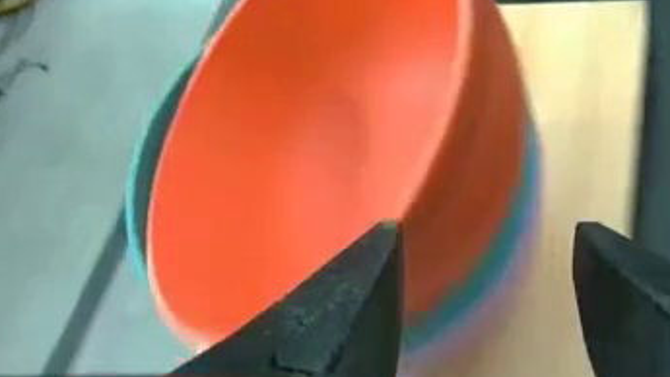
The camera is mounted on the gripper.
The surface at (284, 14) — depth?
26.3 cm
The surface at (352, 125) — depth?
26.6 cm
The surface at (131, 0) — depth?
217.2 cm
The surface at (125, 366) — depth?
151.1 cm
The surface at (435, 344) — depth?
19.9 cm
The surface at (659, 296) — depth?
7.2 cm
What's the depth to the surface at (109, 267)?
166.6 cm
